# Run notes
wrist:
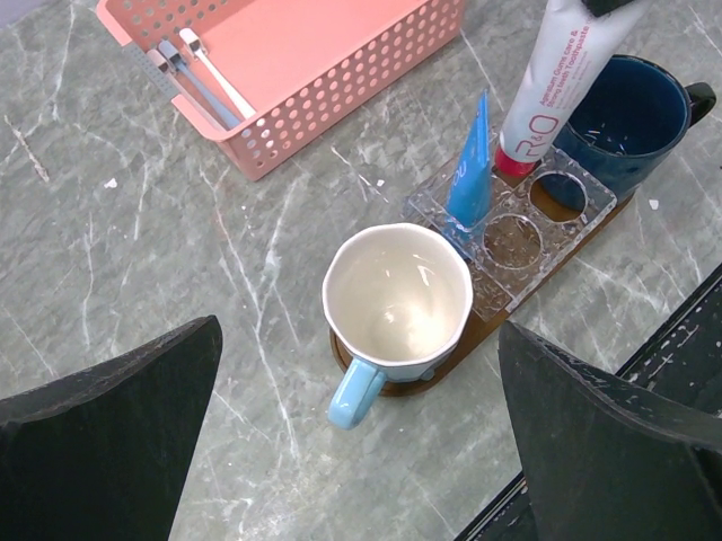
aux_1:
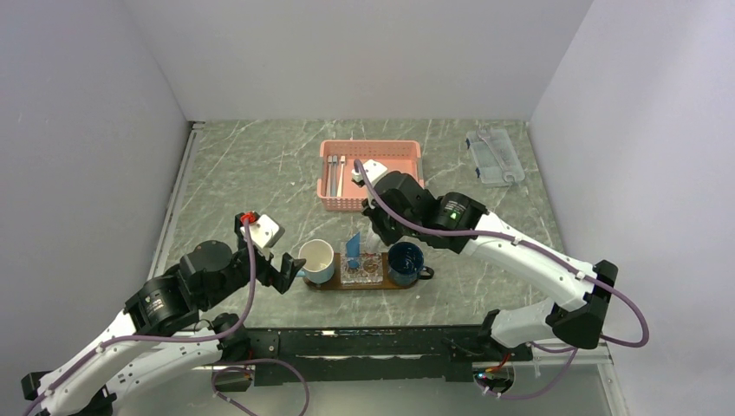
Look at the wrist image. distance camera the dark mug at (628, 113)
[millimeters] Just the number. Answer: 374
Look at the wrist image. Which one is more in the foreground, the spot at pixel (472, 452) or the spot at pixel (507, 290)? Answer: spot at pixel (507, 290)
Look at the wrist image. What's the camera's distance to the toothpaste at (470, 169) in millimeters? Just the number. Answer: 277
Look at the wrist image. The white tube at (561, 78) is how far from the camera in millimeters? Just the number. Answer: 241
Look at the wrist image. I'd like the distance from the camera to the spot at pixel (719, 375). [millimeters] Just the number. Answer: 363
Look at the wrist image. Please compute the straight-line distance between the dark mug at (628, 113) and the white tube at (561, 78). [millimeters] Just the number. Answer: 174
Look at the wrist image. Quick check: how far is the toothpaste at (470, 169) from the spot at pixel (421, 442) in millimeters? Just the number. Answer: 210
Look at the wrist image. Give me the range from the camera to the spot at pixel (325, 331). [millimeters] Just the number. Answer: 406
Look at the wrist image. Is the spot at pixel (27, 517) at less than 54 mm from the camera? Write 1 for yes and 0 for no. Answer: 0
